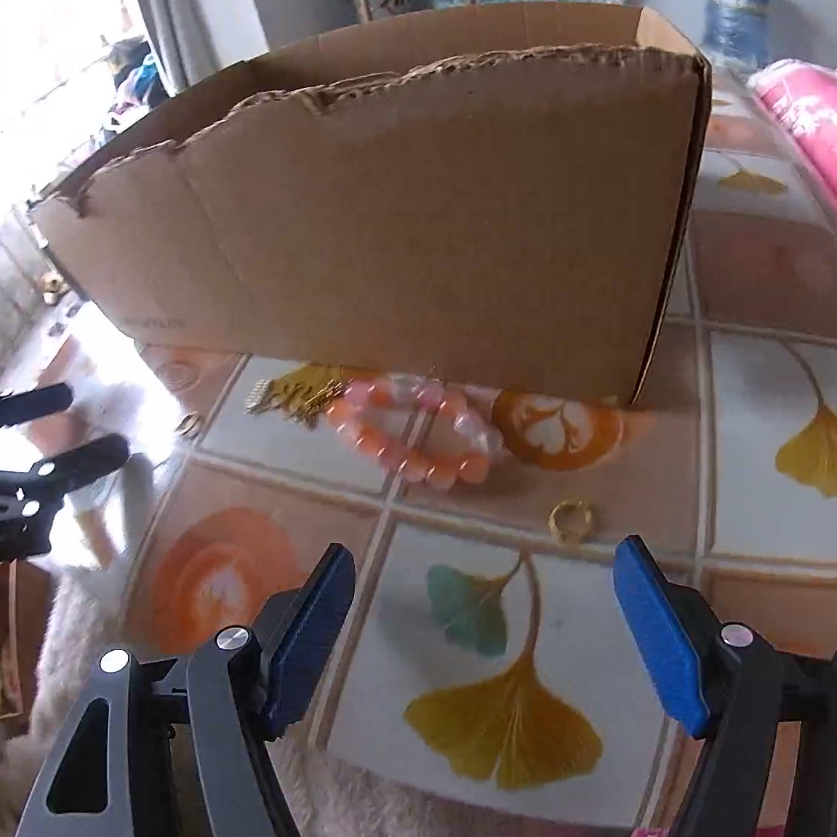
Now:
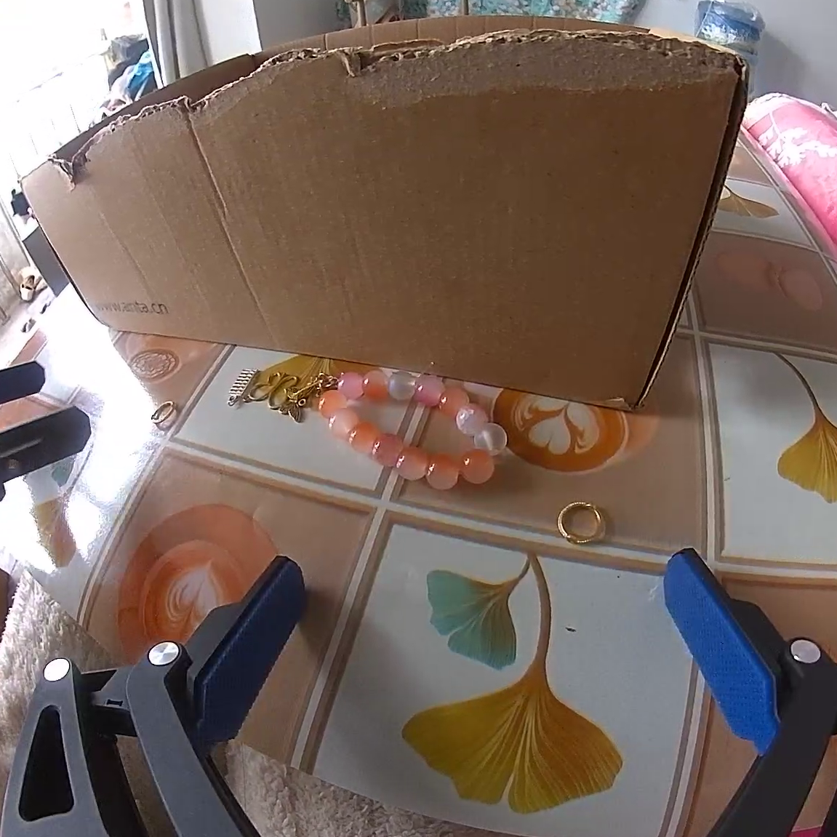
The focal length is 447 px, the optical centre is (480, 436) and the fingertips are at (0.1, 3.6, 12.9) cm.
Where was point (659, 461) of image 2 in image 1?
[652, 458]
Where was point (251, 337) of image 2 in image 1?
[264, 347]
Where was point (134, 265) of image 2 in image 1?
[147, 287]
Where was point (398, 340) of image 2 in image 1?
[398, 347]
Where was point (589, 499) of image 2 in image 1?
[580, 497]
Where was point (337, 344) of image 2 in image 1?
[344, 352]
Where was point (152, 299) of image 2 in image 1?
[168, 316]
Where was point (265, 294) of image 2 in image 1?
[270, 309]
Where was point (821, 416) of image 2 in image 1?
[823, 407]
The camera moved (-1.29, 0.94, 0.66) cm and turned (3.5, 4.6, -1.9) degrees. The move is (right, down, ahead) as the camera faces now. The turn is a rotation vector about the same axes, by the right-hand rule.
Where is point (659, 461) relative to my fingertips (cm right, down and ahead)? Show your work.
Same point in image 1: (652, 458)
Lens distortion: small
Without the rotation = (652, 458) rotated by (-3.5, -4.6, 1.9) degrees = (611, 490)
Disparity in x = 611 - 659 = -48 px
Pixels from centre = 611 - 480 = 131 px
Depth = (focal length * move right - pixels from centre * move ahead) / disparity = (447 * (-1.29) - 131 * 0.66) / (-48) = (-576.63 - 86.46) / (-48) = -663.09 / (-48) = 13.8 cm
Right of the camera ≈ 5.8 cm
Down from the camera ≈ 0.8 cm
Offset = (right, down, depth) - fingertips = (5.8, 0.8, 13.8) - (0.1, 3.6, 12.9) = (5.7, -2.8, 0.9) cm
Is that point where the fingertips would close? no
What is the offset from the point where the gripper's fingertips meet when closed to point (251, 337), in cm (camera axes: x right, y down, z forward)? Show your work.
Same point in image 1: (264, 347)
Lens distortion: too large to triangulate
Depth ≈ 16.6 cm
Right of the camera ≈ -9.6 cm
Down from the camera ≈ -4.2 cm
Offset = (right, down, depth) - fingertips = (-9.6, -4.2, 16.6) - (0.1, 3.6, 12.9) = (-9.7, -7.8, 3.7) cm
Is that point where the fingertips would close? no
